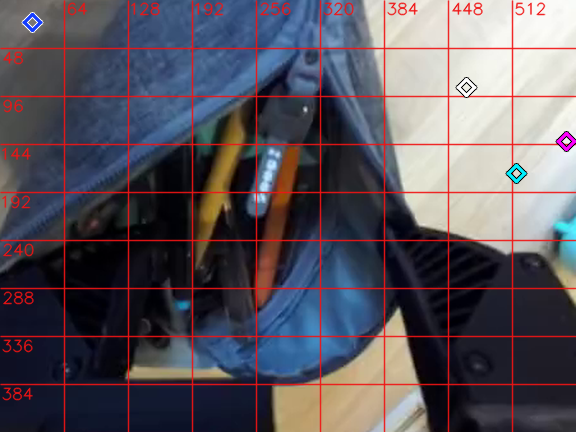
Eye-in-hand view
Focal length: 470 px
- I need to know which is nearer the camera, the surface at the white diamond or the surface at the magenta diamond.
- In the comparison between the surface at the white diamond and the surface at the magenta diamond, the closer to the camera is the surface at the white diamond.
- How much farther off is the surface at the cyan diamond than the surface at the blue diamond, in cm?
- The distance from the camera to the surface at the cyan diamond exceeds that to the surface at the blue diamond by 16.4 centimetres.
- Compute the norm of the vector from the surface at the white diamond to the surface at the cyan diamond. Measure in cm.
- The segment joining the surface at the white diamond and the surface at the cyan diamond has a length of 9.0 centimetres.
